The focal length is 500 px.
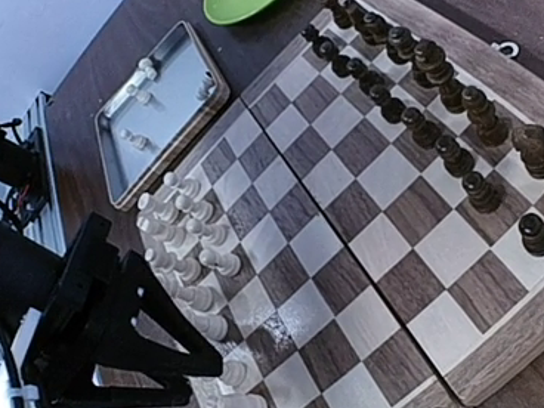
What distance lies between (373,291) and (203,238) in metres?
0.142

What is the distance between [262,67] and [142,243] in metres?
0.187

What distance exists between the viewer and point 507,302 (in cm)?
21.4

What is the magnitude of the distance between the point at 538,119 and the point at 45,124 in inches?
29.51

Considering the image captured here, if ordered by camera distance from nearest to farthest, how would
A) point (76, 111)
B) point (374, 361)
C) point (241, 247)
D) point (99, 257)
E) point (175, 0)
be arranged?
point (99, 257) < point (374, 361) < point (241, 247) < point (175, 0) < point (76, 111)

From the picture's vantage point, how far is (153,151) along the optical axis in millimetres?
503

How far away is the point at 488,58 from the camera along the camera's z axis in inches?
10.47

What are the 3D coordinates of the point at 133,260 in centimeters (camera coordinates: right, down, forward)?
(-7.0, 2.9, 24.9)

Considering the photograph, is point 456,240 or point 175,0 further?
point 175,0

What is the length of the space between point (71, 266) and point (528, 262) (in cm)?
20.8

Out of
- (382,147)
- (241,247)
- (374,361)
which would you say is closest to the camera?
(374,361)

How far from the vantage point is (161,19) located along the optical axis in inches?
24.50

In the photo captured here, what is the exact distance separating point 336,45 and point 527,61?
0.138 meters

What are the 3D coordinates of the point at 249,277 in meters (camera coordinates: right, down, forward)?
(-0.015, 0.048, 0.325)

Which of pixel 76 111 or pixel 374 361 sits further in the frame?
pixel 76 111

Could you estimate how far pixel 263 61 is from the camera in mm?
444

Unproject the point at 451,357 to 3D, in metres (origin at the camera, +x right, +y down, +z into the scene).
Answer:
(0.085, 0.074, 0.222)

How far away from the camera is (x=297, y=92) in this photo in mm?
360

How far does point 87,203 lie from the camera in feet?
1.843

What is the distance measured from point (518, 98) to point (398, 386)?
0.164 m

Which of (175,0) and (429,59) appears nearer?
(429,59)

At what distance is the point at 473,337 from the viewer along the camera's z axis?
0.219m

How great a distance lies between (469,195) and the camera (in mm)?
228
